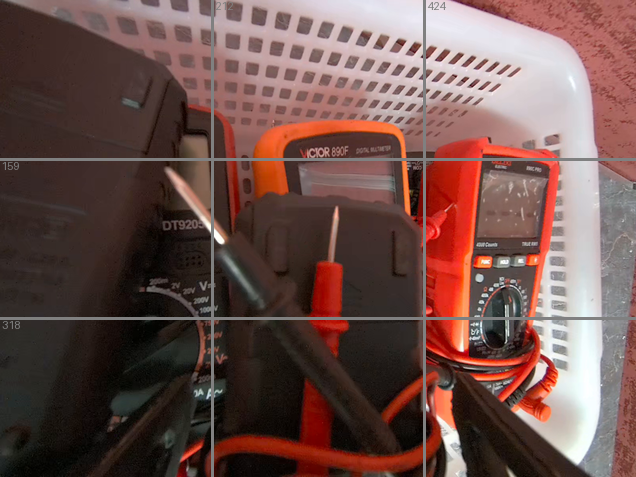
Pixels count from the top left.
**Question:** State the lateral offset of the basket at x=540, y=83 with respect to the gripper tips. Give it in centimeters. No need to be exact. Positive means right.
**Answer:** 15

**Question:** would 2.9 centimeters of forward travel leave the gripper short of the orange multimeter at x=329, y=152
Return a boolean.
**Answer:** True

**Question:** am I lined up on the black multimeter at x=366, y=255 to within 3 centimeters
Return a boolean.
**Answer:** False

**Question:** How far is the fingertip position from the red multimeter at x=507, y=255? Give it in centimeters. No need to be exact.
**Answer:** 14

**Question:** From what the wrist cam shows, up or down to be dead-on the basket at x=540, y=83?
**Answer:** up

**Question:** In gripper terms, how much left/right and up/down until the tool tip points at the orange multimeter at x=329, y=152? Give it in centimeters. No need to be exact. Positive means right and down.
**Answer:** (0, -7)

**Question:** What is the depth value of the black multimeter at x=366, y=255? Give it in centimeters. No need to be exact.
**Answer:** 9

